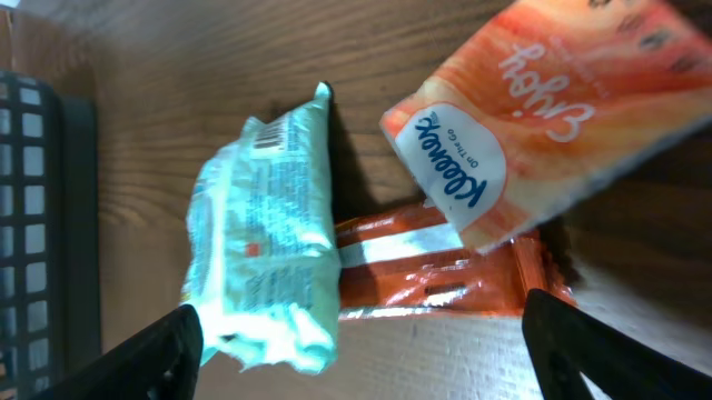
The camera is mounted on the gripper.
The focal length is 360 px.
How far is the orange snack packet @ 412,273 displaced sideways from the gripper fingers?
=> 0.8 inches right or so.
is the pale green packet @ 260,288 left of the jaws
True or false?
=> true
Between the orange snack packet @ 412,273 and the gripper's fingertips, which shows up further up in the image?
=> The orange snack packet @ 412,273 is further up in the image.
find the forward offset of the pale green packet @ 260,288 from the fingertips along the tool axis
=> It's 1.4 inches.
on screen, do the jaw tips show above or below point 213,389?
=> The jaw tips appear above point 213,389 in the picture.
